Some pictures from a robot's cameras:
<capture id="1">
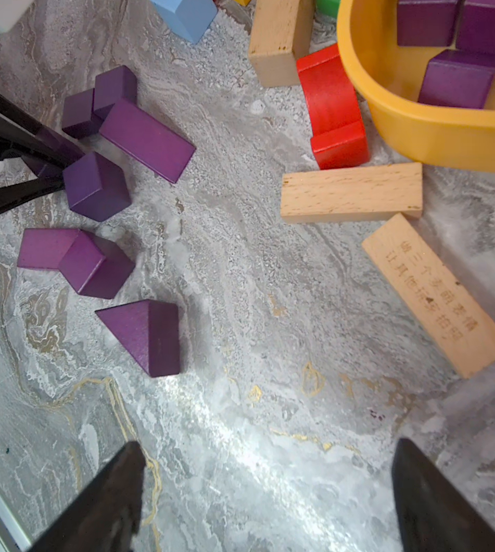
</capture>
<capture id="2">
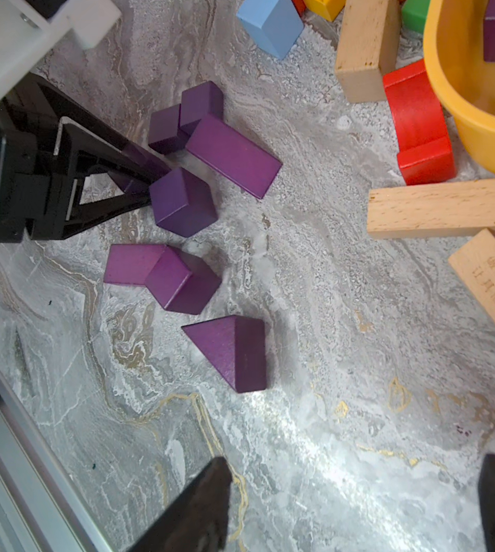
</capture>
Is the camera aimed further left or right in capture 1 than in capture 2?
right
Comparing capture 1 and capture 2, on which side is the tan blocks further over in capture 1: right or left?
left
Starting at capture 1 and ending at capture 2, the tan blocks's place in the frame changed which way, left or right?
right
